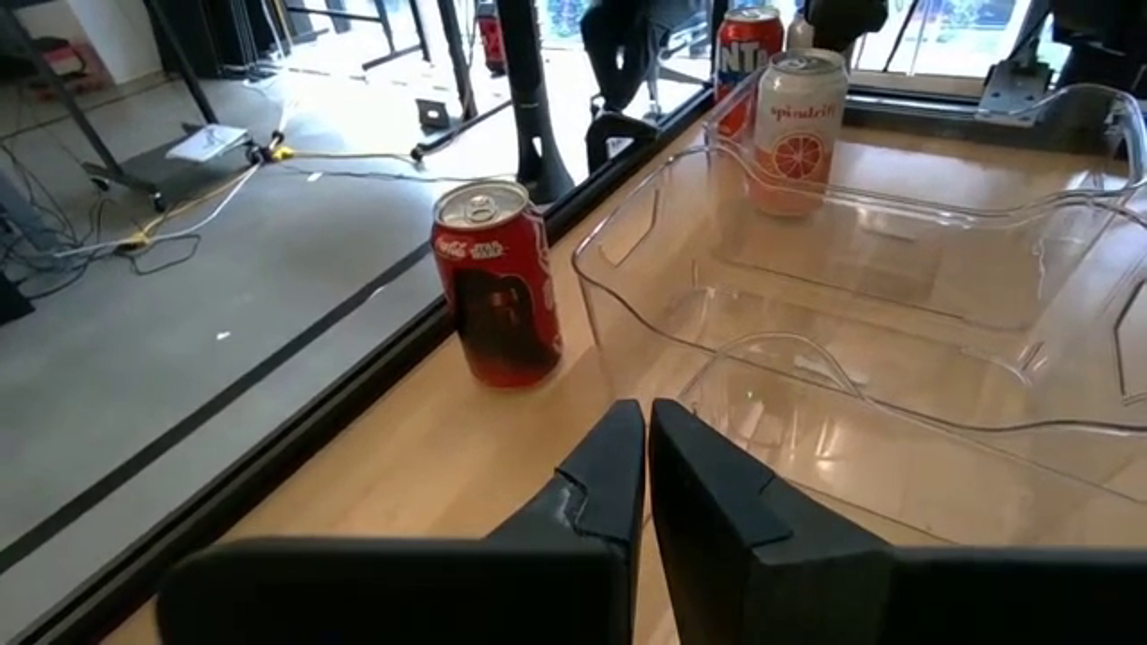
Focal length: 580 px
1.7 inches: is the red can at x=500, y=282 wider than that? (yes/no)
yes
From the camera, how far is the red can at x=500, y=282? Round it.
13 inches
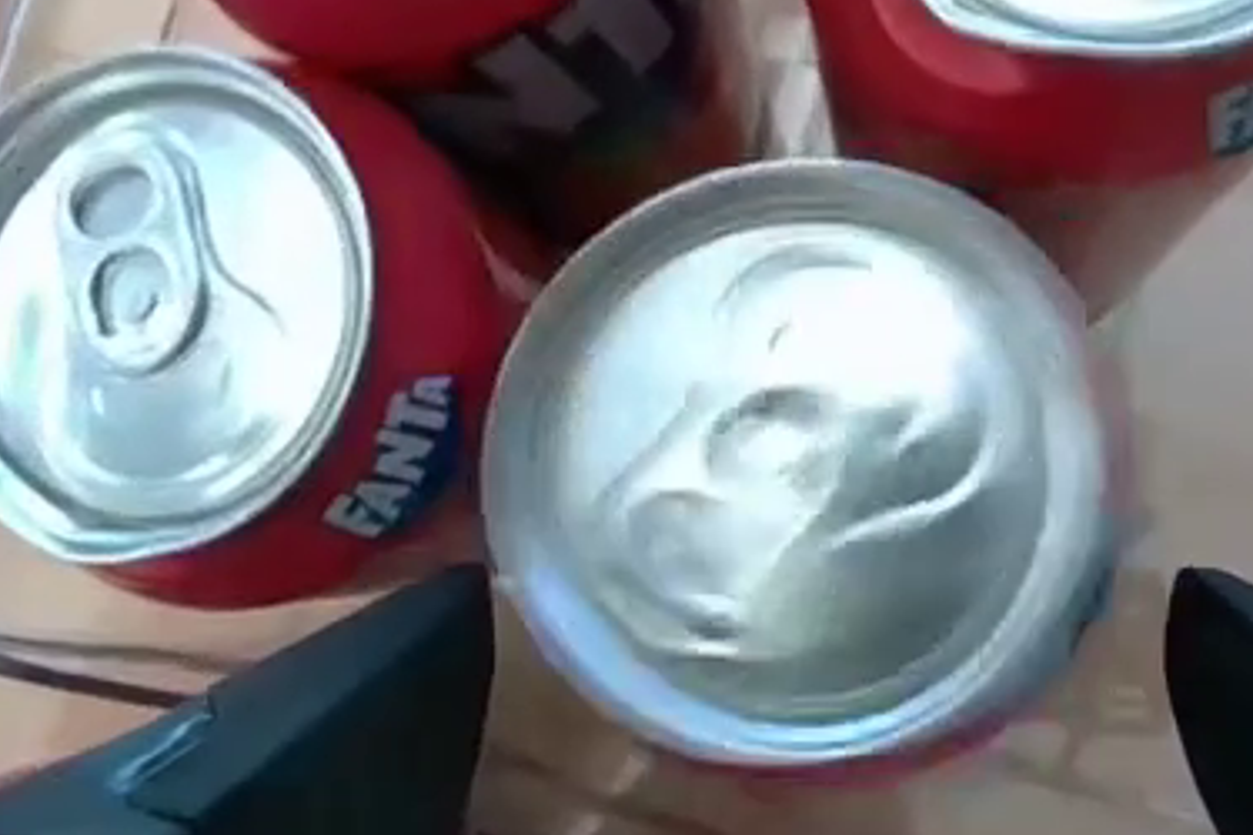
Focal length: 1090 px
From the camera, how far is the red can at x=786, y=472? Round it.
4 inches
